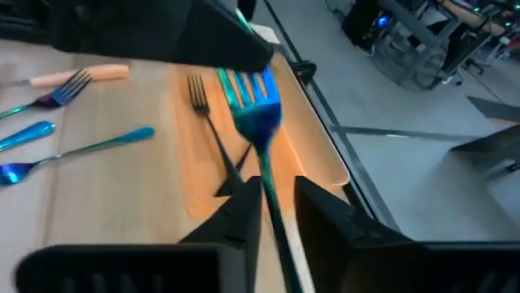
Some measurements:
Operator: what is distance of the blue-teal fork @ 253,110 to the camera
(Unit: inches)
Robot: approximately 5.0 inches
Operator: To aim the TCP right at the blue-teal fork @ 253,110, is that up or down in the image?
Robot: up
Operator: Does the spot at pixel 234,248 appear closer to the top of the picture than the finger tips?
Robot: no
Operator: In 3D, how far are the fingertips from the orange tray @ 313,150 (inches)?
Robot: approximately 11.0 inches
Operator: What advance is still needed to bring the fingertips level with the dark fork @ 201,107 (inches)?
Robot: approximately 11.3 inches
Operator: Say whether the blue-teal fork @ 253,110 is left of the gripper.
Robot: yes
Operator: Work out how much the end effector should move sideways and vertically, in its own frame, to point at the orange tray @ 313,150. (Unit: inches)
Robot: 2.6 inches right, 3.3 inches down
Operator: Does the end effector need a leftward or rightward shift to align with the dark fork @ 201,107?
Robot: left
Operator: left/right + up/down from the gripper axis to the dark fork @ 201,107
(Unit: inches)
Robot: 3.8 inches left, 1.1 inches down
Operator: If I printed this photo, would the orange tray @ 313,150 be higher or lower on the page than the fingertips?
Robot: higher
